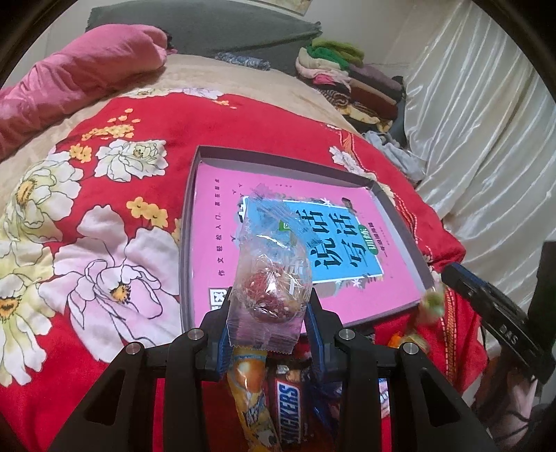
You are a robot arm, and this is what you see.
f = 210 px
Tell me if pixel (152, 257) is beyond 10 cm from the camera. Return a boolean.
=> True
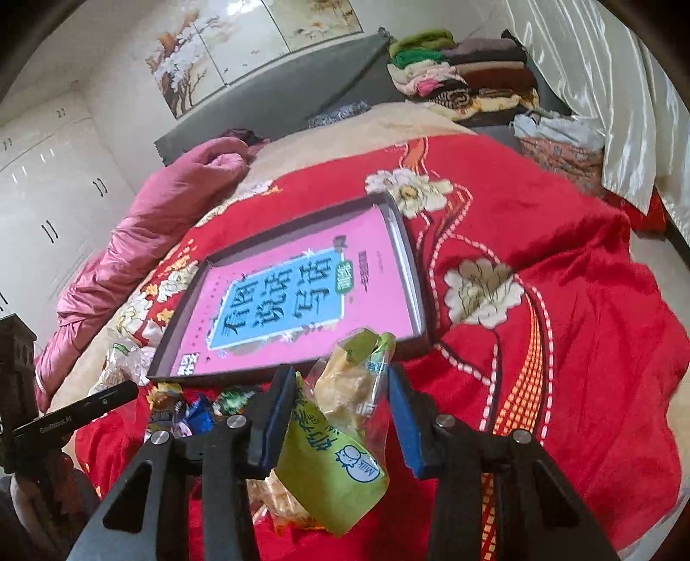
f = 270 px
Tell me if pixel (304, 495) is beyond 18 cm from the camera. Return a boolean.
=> False
